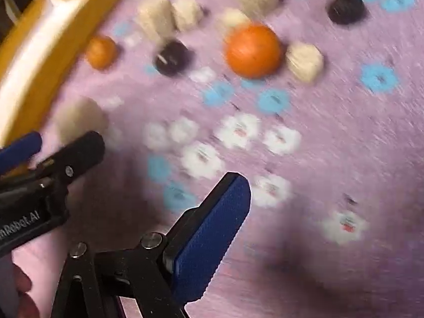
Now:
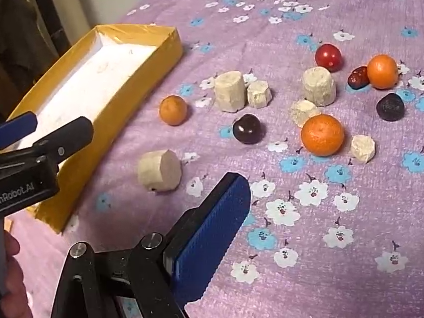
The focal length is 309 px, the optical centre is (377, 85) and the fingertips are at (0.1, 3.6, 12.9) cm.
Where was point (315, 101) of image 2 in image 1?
[250, 12]
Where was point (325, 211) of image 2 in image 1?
[253, 154]
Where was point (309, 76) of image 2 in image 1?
out of view
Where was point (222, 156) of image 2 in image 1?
[143, 96]
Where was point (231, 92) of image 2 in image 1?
[155, 17]
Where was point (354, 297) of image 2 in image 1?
[292, 280]
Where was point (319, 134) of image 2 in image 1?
[244, 49]
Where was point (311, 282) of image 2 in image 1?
[236, 257]
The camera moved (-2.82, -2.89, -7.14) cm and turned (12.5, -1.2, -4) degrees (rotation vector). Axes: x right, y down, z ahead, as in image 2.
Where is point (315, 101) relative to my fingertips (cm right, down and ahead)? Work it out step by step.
In image 1: (250, 12)
Lens distortion: too large to triangulate
Depth by eye ~ 29.6 cm
Right of the camera = (x - centre x) * depth / focal length = (315 - 377) * 29.6 / 309 = -5.9 cm
Down from the camera = (y - centre y) * depth / focal length = (101 - 85) * 29.6 / 309 = 1.5 cm
Offset = (right, down, depth) - fingertips = (-5.9, 1.5, 29.6) - (0.1, 3.6, 12.9) = (-6.0, -2.1, 16.7) cm
If I closed now, would that point be between the fingertips? no
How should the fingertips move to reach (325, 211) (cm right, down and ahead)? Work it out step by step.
In image 1: (253, 154)
Lens distortion: noticeable, but triangulation still works here
Without the rotation = (253, 154) rotated by (-12.5, 1.2, 4) degrees = (244, 219)
Disparity in x = 244 - 325 = -81 px
Pixels from centre = 244 - 377 = -133 px
Depth = (focal length * move right - pixels from centre * move ahead) / disparity = (309 * (-2.82) - (-133) * (-7.14)) / (-81) = (-871.38 - 949.62) / (-81) = -1821 / (-81) = 22.5 cm
Right of the camera ~ -4.1 cm
Down from the camera ~ 9.8 cm
Offset = (right, down, depth) - fingertips = (-4.1, 9.8, 22.5) - (0.1, 3.6, 12.9) = (-4.2, 6.2, 9.6) cm
If I closed now, would that point be between the fingertips? no
